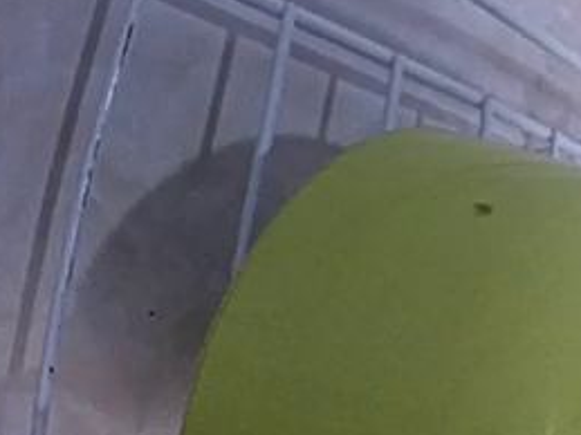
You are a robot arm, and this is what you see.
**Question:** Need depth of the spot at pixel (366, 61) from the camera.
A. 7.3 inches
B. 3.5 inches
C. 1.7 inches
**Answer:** A

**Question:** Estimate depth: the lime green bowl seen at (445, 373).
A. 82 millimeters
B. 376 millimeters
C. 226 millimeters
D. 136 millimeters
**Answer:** A

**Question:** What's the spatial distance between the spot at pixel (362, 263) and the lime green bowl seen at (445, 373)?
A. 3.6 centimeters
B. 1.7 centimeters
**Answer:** B

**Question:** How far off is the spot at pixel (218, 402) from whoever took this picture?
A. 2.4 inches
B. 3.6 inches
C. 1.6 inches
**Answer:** B

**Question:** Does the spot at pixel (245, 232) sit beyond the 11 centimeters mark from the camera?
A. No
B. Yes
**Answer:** B

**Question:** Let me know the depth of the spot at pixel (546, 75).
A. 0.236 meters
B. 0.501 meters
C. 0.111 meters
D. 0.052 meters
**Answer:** A

